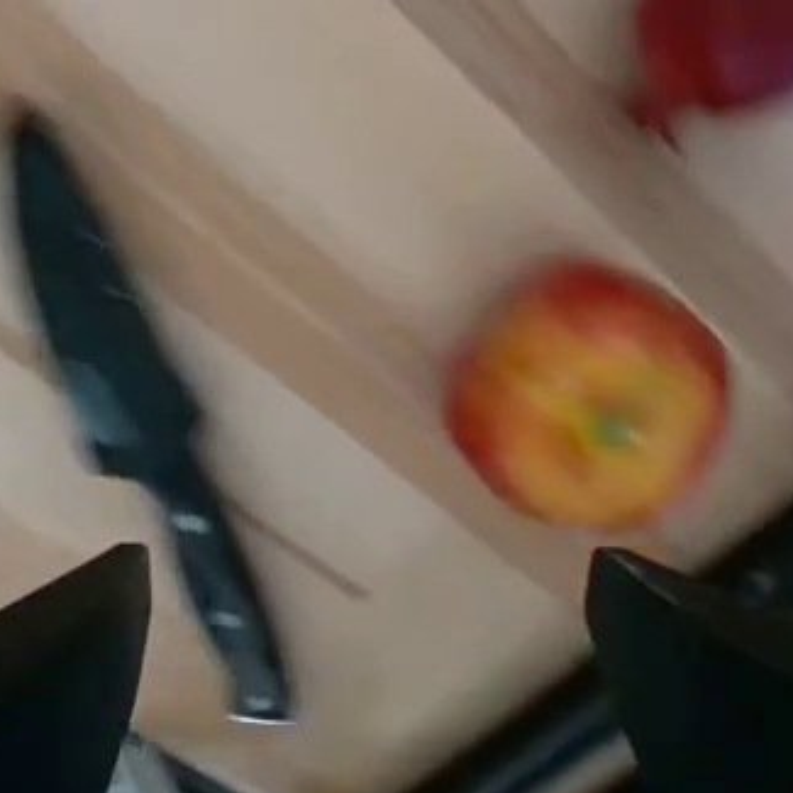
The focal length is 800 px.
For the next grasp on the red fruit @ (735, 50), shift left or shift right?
right

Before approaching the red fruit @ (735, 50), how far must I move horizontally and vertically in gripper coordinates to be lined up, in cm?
right: 7.3 cm; up: 7.4 cm

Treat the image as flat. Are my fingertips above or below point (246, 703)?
above

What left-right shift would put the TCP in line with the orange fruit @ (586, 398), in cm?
right: 4.9 cm

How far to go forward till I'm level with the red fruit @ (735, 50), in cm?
7.1 cm

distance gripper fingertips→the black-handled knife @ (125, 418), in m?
0.118 m

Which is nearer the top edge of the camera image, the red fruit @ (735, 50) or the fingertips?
the red fruit @ (735, 50)

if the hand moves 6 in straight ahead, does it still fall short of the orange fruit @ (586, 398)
no

